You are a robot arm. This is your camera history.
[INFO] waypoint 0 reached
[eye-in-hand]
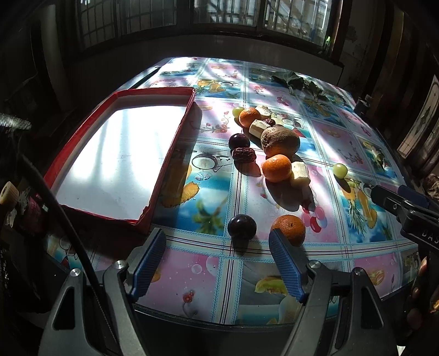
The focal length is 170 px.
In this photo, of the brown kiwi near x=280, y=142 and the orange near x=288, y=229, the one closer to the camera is the orange.
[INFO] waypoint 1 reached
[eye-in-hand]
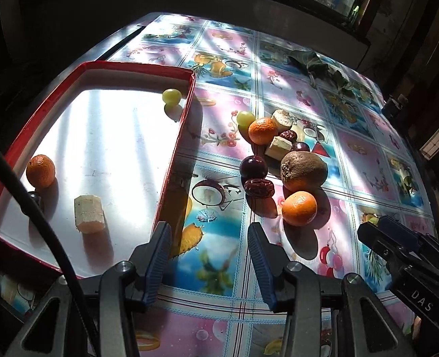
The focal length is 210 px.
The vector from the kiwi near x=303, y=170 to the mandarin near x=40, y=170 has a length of 0.270 metres.
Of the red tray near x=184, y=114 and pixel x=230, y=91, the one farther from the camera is pixel x=230, y=91.
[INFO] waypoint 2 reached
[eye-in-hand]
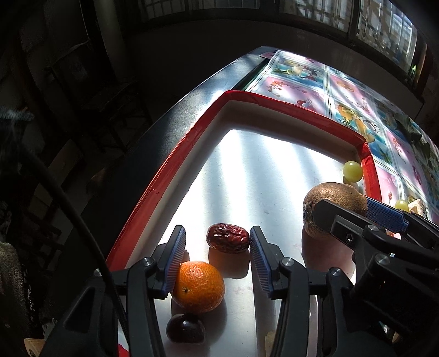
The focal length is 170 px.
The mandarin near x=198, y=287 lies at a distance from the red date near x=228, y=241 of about 0.039 metres.
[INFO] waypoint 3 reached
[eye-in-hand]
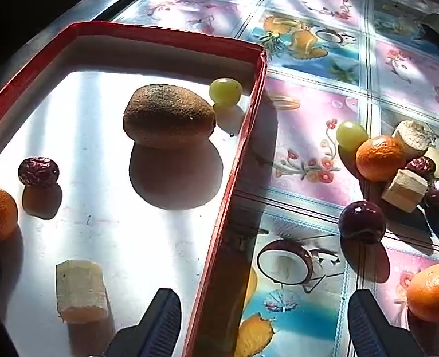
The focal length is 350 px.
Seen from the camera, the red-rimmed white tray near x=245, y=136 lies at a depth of 0.225 metres.
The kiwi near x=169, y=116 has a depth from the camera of 0.224 metres.
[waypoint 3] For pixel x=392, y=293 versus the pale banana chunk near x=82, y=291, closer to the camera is the pale banana chunk near x=82, y=291.
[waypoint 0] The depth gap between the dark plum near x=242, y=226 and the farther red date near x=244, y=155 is 0.064 metres.
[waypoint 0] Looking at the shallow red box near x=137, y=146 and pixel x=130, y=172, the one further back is the shallow red box near x=137, y=146.
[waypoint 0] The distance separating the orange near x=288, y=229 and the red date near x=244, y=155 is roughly 0.111 metres.
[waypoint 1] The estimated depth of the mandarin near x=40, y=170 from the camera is 0.149 metres.
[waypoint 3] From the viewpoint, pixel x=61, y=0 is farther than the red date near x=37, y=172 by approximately 1.236 metres.
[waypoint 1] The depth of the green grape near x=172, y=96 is 0.254 metres.
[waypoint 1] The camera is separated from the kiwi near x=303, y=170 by 0.204 metres.
